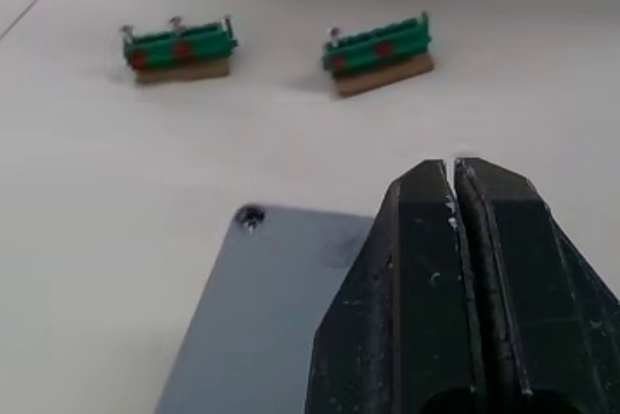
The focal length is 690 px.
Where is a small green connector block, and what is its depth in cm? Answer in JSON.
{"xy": [186, 52], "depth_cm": 30.1}
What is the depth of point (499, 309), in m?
0.06
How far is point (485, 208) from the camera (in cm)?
7.6
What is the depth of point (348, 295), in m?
0.07
